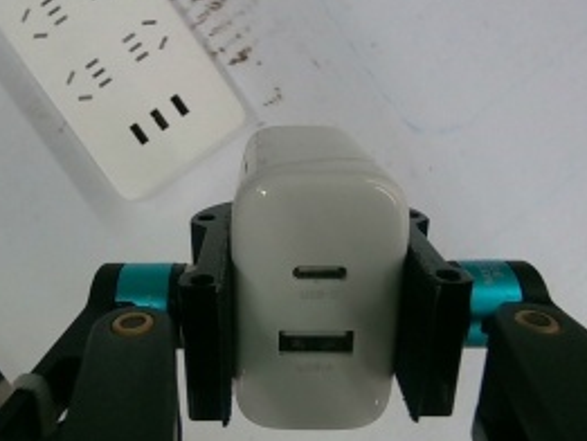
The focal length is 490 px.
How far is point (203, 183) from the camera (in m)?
0.308
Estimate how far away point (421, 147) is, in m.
0.315
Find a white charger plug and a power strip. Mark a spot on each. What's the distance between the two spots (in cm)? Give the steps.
White charger plug: at (322, 212), depth: about 8.2 cm
Power strip: at (77, 3), depth: about 27.0 cm
Gap across the image: about 16.1 cm
Depth gap = 27.0 - 8.2 = 18.8 cm
Distance = sqrt(gap across the image^2 + depth gap^2) = sqrt(16.1^2 + 18.8^2) = 24.8 cm
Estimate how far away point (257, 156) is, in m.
0.094
